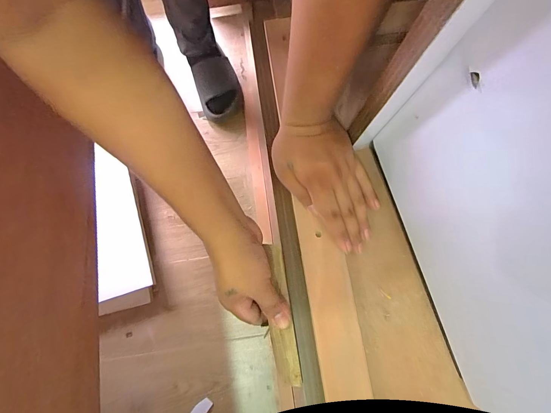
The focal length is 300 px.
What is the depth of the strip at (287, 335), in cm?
34.1
